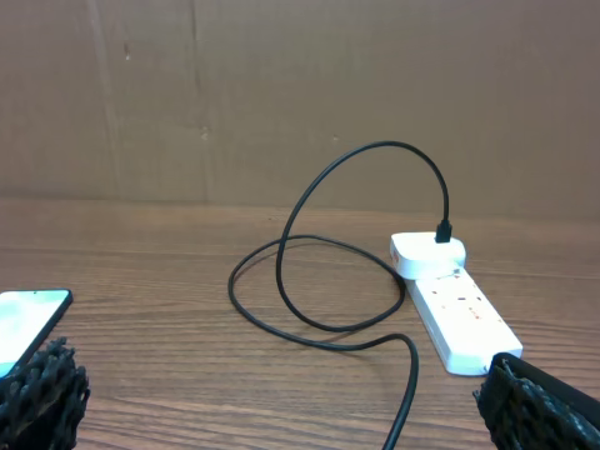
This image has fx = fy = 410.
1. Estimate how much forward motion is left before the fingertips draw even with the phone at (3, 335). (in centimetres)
20.8 cm
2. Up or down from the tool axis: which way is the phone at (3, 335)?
Down
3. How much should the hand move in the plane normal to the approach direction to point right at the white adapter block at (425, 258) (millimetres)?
130 mm right, 124 mm down
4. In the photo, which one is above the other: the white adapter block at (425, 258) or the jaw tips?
The white adapter block at (425, 258)
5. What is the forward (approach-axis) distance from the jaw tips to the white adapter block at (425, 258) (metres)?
0.275 m
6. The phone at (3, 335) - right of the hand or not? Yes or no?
No
